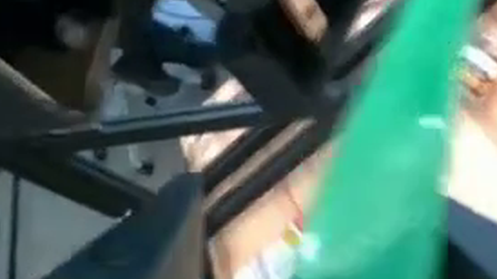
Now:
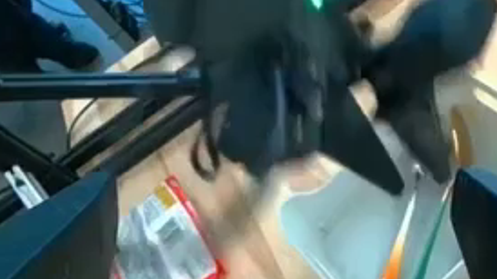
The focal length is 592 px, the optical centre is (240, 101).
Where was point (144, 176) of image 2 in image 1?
[269, 213]
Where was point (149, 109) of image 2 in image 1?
[270, 133]
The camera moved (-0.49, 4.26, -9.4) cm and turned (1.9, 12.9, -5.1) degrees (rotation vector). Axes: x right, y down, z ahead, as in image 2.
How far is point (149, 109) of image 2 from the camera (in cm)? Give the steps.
Same point in image 1: (270, 133)
Lens distortion: small
Without the rotation = (270, 133) rotated by (-1.9, -12.9, 5.1) degrees = (132, 150)
Disparity in y = 150 − 109 = 41 px
Pixels from centre = 150 − 101 = 49 px
Depth = (focal length × move down − pixels from centre × move ahead) ÷ disparity = (592 × 4.26 − 49 × (-9.4)) ÷ 41 = (2521.92 − (-460.6)) ÷ 41 = 2982.52 ÷ 41 = 72.7 cm
